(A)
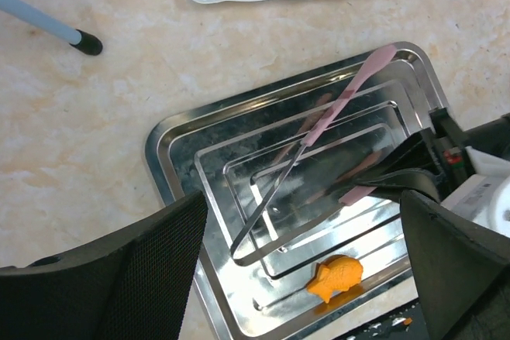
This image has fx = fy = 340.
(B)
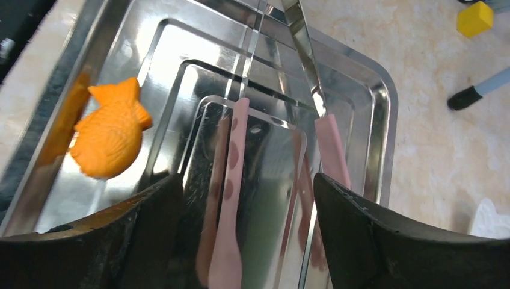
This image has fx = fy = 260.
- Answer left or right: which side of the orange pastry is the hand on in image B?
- Right.
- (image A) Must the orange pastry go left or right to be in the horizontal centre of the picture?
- Left.
